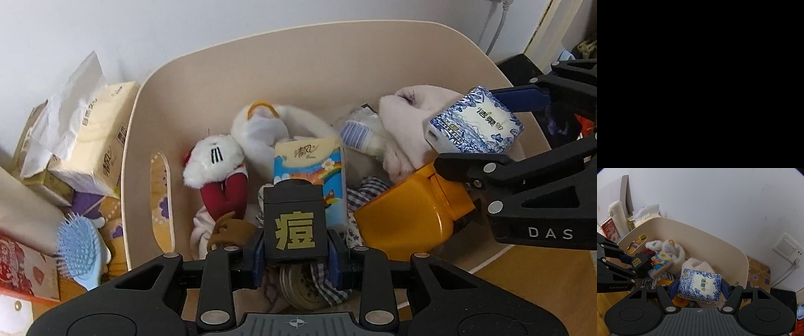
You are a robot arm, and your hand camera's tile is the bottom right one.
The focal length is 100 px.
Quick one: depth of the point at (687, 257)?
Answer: Approximately 12.8 in
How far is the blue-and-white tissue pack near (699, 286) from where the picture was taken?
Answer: Approximately 4.9 in
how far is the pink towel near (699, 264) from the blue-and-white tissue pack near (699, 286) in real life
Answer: Approximately 3.2 in
